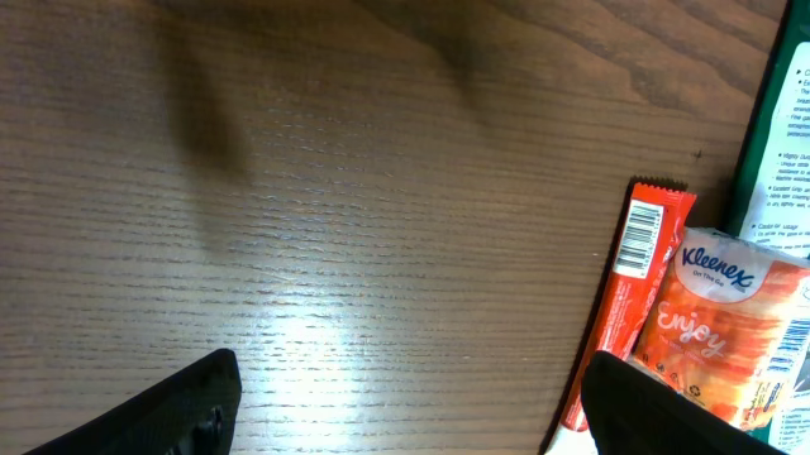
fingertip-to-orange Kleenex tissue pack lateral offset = 13.0 centimeters right.
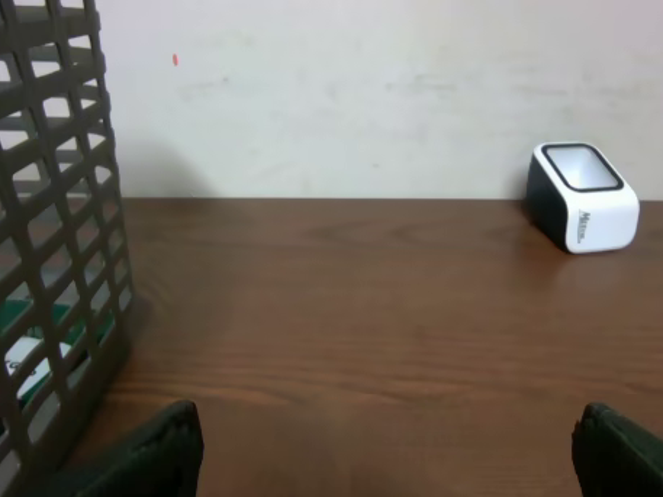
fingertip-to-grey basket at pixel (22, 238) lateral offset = 16.5 centimeters left.
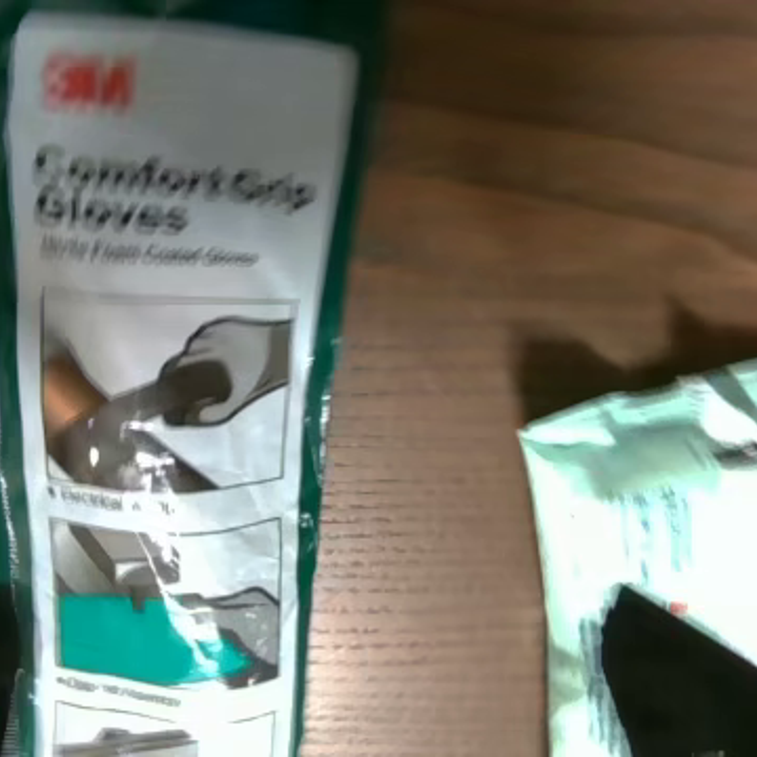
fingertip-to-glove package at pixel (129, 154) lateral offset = 3.4 centimeters left.
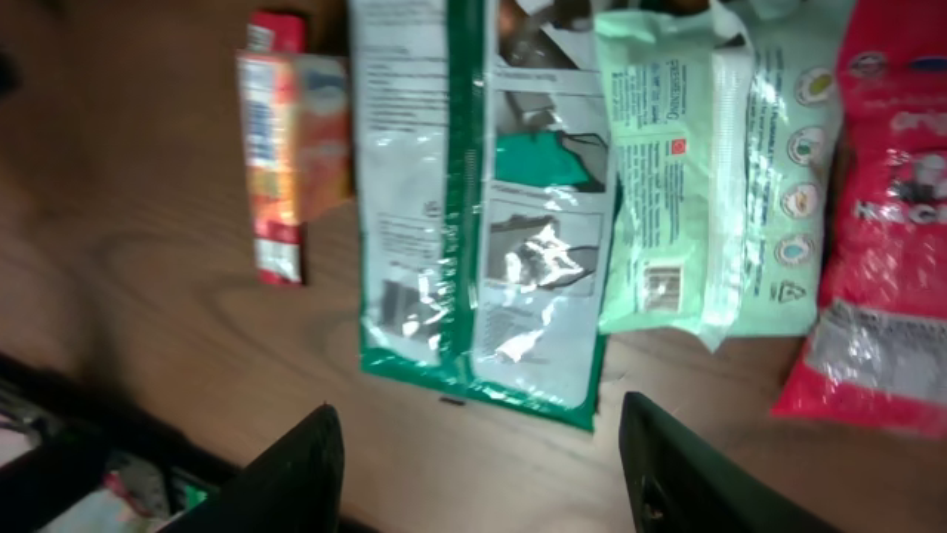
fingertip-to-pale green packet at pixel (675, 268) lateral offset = 8.1 centimeters right.
